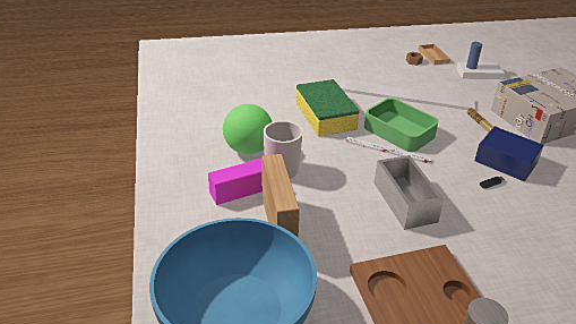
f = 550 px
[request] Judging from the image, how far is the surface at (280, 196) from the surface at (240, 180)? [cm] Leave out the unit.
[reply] 9.3
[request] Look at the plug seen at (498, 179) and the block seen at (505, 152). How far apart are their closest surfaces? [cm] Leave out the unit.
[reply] 1.3
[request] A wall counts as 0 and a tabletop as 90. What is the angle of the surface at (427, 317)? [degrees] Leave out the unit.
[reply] 90
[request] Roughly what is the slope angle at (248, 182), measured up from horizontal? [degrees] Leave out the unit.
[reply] 90
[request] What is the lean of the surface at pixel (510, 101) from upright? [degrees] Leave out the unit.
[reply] 0
